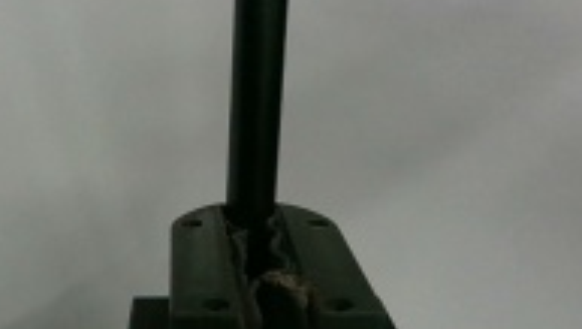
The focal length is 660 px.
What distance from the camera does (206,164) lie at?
0.184 meters

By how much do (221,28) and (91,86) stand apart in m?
0.054

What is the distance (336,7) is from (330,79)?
0.129 feet

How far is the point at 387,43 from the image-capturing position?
0.822ft

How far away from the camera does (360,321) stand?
3.07 inches

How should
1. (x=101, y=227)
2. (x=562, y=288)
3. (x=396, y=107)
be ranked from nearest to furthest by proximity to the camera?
(x=101, y=227) < (x=562, y=288) < (x=396, y=107)

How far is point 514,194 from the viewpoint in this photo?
22.5 centimetres

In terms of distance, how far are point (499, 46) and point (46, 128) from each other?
18.2cm

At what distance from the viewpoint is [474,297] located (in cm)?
19.2

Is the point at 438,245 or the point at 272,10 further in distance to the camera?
the point at 438,245

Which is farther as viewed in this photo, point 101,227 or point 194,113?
point 194,113

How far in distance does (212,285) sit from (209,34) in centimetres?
15.0

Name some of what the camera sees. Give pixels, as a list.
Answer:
- stick [260, 46]

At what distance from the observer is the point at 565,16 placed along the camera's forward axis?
1.018 ft

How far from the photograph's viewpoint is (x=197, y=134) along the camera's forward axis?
0.190 metres

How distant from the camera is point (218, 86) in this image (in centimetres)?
20.5

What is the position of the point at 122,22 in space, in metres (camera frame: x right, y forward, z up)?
(-0.053, 0.206, 0.044)

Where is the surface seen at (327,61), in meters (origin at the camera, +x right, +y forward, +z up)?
(0.011, 0.231, 0.034)
